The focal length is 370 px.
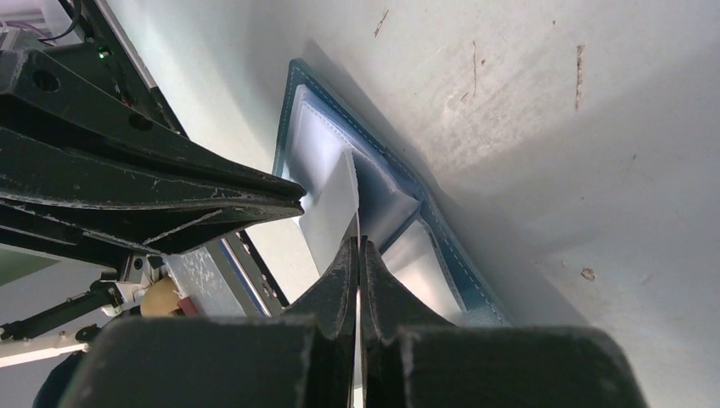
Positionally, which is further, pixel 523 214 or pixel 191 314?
pixel 191 314

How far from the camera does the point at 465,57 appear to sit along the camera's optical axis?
4.30 inches

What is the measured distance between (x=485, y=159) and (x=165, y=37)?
264mm

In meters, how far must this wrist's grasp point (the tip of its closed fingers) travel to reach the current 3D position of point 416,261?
0.025

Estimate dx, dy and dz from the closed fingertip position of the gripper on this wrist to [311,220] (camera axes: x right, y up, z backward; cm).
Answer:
(-2.6, 0.8, -4.3)

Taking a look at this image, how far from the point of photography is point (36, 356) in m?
0.735

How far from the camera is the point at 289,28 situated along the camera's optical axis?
163mm

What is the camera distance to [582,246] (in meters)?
0.107

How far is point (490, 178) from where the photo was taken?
4.72 inches

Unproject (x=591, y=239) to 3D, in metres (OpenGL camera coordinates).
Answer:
(0.065, -0.010, -0.104)

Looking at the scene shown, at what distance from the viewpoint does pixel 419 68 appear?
0.123 meters

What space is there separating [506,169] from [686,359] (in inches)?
2.77

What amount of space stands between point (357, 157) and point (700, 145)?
103 millimetres

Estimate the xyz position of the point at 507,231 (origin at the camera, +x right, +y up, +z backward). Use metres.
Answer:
(0.049, -0.009, -0.124)

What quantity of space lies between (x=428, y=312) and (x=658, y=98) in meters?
0.070

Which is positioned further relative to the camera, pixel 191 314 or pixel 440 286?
pixel 191 314

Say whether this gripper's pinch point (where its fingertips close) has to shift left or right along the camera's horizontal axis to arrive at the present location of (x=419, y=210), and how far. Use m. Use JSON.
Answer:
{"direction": "right", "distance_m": 0.023}

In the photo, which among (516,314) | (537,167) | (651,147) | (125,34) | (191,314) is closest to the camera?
(651,147)

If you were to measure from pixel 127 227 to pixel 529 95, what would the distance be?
0.175 metres

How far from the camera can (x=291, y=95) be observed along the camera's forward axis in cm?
16.7

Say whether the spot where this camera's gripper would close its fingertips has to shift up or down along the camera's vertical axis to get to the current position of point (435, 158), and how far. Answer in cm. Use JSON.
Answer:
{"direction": "up", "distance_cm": 3.3}

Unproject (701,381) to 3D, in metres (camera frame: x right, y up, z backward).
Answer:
(0.092, -0.048, -0.098)

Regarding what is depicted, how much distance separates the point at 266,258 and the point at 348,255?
0.675 ft

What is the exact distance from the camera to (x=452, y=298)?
0.149 meters

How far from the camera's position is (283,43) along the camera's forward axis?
17.1 cm

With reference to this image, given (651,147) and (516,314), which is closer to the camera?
(651,147)

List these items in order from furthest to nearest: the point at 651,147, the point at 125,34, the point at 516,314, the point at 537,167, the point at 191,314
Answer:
the point at 191,314, the point at 125,34, the point at 516,314, the point at 537,167, the point at 651,147
